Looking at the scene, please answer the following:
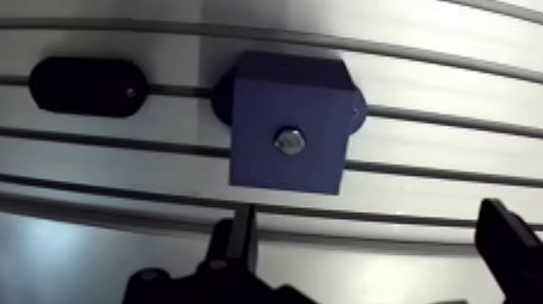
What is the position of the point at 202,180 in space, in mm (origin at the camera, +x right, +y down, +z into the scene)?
(-58, 24, 387)

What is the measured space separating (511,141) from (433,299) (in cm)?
18.1

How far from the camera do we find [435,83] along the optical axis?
1.119 feet

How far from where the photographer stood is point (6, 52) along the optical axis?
33.7cm

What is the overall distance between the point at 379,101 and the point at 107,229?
10.41 inches

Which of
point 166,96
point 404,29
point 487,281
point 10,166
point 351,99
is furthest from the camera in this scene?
point 487,281

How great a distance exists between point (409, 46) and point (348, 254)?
19.3 cm

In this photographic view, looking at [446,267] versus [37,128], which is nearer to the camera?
[37,128]

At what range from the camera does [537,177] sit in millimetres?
376

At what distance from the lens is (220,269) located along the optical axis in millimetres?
121

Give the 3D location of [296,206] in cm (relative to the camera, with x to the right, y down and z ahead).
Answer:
(2.1, 4.7, 39.7)

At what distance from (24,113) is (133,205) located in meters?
0.131

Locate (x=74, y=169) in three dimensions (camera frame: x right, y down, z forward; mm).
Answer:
(-177, 15, 387)

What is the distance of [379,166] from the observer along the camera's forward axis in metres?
0.383

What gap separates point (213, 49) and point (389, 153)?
16.4cm

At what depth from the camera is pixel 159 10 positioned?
12.71 inches

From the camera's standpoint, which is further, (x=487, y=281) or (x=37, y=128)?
(x=487, y=281)

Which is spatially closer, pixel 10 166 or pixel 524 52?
pixel 524 52

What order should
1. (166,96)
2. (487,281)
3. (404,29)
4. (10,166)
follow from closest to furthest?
(404,29) → (166,96) → (10,166) → (487,281)

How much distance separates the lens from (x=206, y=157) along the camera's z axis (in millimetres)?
377

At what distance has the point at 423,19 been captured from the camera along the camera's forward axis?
319 mm

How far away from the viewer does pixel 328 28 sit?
326 mm

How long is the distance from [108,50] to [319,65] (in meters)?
0.164
